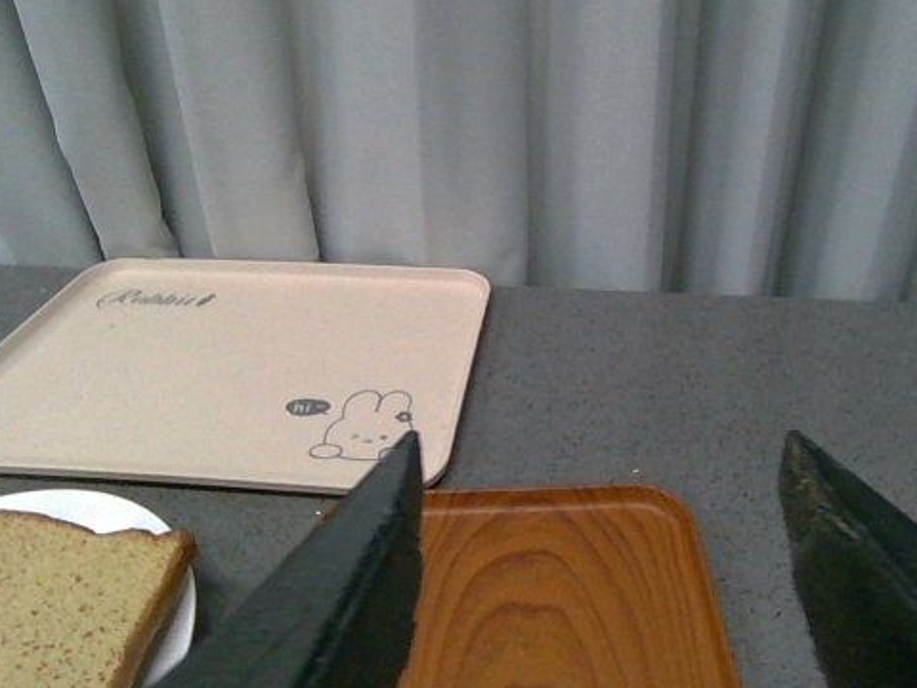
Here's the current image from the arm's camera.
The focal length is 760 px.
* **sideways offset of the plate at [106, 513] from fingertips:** 9.6 in to the left
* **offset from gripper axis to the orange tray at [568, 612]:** 0.6 in to the right, then 11.1 in down
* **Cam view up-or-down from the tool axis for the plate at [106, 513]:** Down
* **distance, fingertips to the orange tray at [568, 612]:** 13.2 in
